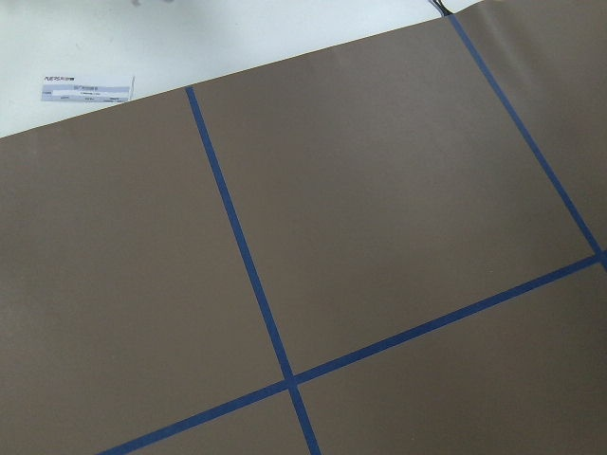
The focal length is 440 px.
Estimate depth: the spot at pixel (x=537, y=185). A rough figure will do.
0.56 metres
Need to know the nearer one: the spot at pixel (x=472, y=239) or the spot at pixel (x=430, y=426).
The spot at pixel (x=430, y=426)
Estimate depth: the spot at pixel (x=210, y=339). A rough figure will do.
0.48 metres
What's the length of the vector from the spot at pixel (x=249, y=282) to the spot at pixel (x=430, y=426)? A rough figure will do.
0.25 metres
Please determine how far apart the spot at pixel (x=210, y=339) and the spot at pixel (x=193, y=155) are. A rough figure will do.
0.23 metres
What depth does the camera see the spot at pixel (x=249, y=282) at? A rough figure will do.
0.51 metres
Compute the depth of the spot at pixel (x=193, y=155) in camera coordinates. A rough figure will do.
0.56 metres
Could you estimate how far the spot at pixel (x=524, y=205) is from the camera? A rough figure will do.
0.55 metres
